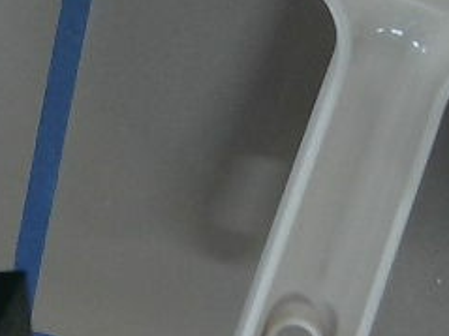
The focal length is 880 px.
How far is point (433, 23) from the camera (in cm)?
23.4
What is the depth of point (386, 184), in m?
0.22
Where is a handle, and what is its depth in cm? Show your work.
Pixel: (395, 70)
Edges: (267, 243), (383, 280)
Span in pixels = √((383 − 267)² + (280 − 243)²) = 122 px
Physical span ≈ 3.0 cm
Distance from the camera = focal length × physical span ÷ span in pixels = 880 × 3.0 ÷ 122 = 21.6 cm
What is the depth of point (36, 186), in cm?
30.7
